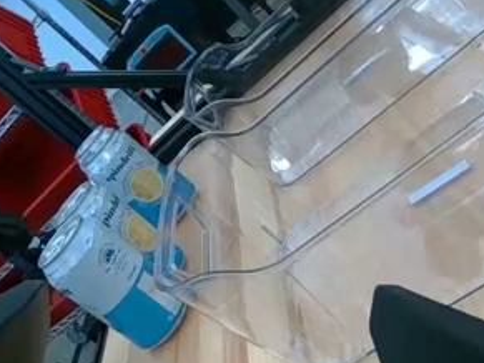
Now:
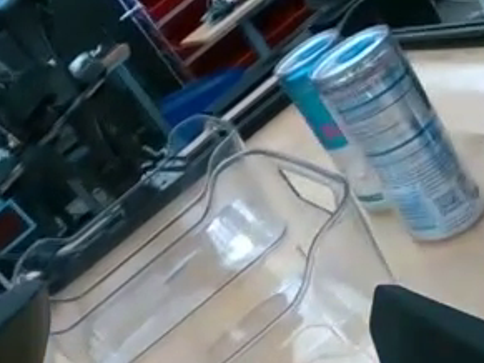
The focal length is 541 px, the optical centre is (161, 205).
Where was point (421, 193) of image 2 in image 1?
out of view
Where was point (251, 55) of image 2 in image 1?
out of view
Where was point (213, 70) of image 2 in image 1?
out of view
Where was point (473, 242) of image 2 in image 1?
out of view
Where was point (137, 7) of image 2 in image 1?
out of view
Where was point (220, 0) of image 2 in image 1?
out of view
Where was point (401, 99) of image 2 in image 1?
out of view
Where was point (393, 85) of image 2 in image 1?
out of view
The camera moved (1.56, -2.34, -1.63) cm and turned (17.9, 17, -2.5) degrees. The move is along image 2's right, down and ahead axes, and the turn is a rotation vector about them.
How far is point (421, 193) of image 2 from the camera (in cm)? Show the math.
In image 1: out of view, so can't triangulate
Depth ≈ 32.9 cm
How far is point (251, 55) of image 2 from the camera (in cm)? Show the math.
In image 1: out of view, so can't triangulate
Depth ≈ 333.9 cm
